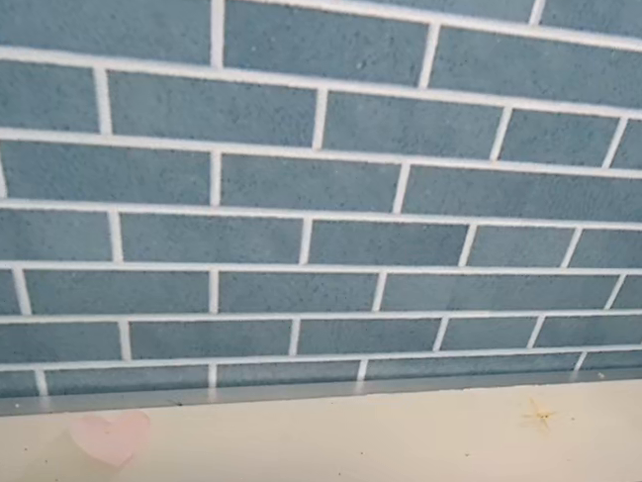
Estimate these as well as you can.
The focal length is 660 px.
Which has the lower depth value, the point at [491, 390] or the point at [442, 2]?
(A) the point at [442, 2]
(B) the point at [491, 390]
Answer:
A
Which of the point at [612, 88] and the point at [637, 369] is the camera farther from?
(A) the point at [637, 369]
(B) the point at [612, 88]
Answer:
A
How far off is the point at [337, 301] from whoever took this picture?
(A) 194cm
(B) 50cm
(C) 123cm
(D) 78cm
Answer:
B
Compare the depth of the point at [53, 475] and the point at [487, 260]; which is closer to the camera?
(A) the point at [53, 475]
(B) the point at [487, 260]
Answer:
A
